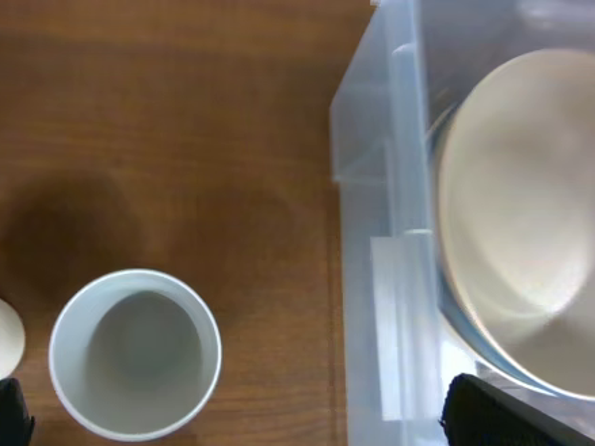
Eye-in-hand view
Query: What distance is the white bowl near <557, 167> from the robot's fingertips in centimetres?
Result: 32.5 cm in a straight line.
